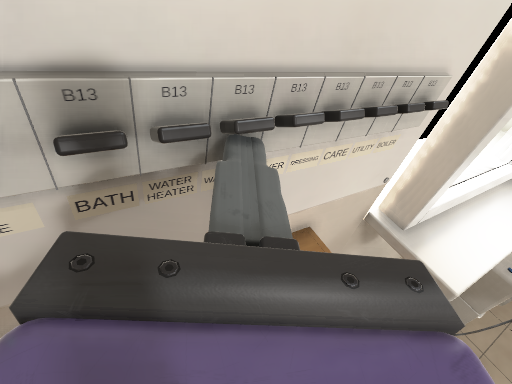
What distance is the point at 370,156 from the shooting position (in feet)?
0.894

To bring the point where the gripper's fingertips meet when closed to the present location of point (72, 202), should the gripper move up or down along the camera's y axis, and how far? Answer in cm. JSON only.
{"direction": "down", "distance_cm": 2.4}

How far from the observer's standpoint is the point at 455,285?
49.8 cm

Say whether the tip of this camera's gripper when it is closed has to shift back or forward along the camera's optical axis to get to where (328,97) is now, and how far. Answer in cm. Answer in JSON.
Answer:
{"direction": "forward", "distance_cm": 2.1}

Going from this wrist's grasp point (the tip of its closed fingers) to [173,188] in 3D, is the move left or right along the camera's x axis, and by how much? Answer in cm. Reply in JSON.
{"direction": "left", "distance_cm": 4.3}

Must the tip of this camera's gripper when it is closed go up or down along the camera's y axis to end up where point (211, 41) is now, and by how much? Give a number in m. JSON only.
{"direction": "up", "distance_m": 0.048}

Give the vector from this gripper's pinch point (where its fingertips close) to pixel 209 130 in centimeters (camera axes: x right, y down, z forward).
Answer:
(-1.3, -0.9, -2.9)

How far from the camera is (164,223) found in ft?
0.607

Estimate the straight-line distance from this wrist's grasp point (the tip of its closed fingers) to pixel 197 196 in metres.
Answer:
0.050

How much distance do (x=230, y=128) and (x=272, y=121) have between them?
0.88 inches

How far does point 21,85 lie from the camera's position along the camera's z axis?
0.092 meters

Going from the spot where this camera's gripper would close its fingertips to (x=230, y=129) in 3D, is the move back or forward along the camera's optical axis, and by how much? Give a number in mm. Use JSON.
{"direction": "back", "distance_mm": 18}

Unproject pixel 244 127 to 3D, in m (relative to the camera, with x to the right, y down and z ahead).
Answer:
(-0.006, -0.032, 0.132)

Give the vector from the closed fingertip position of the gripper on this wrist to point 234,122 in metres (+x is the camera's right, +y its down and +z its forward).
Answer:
(-0.002, -0.014, -0.022)

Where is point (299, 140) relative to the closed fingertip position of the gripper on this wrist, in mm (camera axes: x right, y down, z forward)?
(38, -17, 35)

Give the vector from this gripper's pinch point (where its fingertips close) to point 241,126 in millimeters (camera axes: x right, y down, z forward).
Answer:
(1, -13, -21)

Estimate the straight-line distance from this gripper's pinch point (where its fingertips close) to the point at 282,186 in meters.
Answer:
0.083

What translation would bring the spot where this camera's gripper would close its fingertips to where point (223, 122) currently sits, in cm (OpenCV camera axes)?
(-0.9, -1.7, -1.2)
